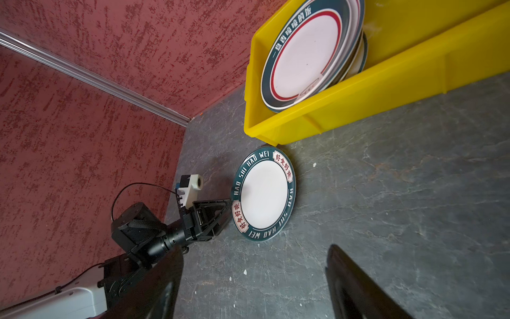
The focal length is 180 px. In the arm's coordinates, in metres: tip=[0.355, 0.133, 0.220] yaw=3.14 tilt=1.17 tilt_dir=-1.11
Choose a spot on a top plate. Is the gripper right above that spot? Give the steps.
Top plate: pixel (306, 55)
Where the gripper would land: (373, 261)
Error right in the picture ≈ 0.002 m
Error up in the picture ≈ 0.288 m
Picture right, in the arm's axes = (cos(yaw), sin(yaw)) = (cos(3.14), sin(3.14)) = (-1.000, 0.002)
Picture up, in the arm's axes = (-sin(yaw), cos(yaw)) = (-0.002, -1.000)
Move = error right * picture right + error up * picture up = 0.002 * (-1.000, 0.002) + 0.288 * (-0.002, -1.000) = (-0.003, -0.288) m
Goal = tip + move = (0.355, 0.133) + (-0.003, -0.288) = (0.352, -0.155) m
Distance to move = sqrt((-0.003)^2 + (-0.288)^2) = 0.288 m
Lined up (within 0.02 m)? 0.288 >= 0.02, so no
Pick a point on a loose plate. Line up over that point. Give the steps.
Loose plate: pixel (264, 195)
Where the gripper would land: (373, 261)
Error right in the picture ≈ -0.165 m
Error up in the picture ≈ 0.111 m
Picture right, in the arm's axes = (cos(yaw), sin(yaw)) = (cos(3.14), sin(3.14)) = (-1.000, 0.002)
Picture up, in the arm's axes = (-sin(yaw), cos(yaw)) = (-0.002, -1.000)
Move = error right * picture right + error up * picture up = -0.165 * (-1.000, 0.002) + 0.111 * (-0.002, -1.000) = (0.165, -0.111) m
Goal = tip + move = (0.355, 0.133) + (0.165, -0.111) = (0.520, 0.022) m
Distance to move = sqrt(0.165^2 + (-0.111)^2) = 0.199 m
Lined up before the move (within 0.02 m)? 0.199 >= 0.02, so no
